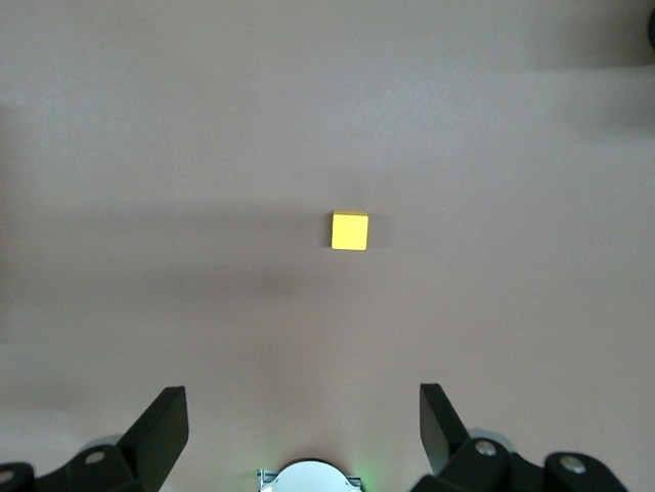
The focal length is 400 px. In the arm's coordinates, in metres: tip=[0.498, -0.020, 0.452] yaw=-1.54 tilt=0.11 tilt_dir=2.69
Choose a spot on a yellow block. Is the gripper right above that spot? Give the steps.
Yellow block: at (349, 224)
Spot straight below the gripper: (334, 227)
Error right in the picture ≈ 0.021 m
Error up in the picture ≈ 0.004 m
Picture right, in the arm's axes = (cos(yaw), sin(yaw)) = (cos(-1.54), sin(-1.54)) = (0.031, -1.000)
Picture up, in the arm's axes = (-sin(yaw), cos(yaw)) = (1.000, 0.031)
Move = error right × picture right + error up × picture up = 0.021 × (0.031, -1.000) + 0.004 × (1.000, 0.031) = (0.005, -0.021) m
New position = tip + move = (0.498, -0.020) + (0.005, -0.021) = (0.503, -0.041) m
Length of the move = √(0.005² + (-0.021)²) = 0.022 m
Lined up (within 0.02 m)? 0.022 ≥ 0.02, so no
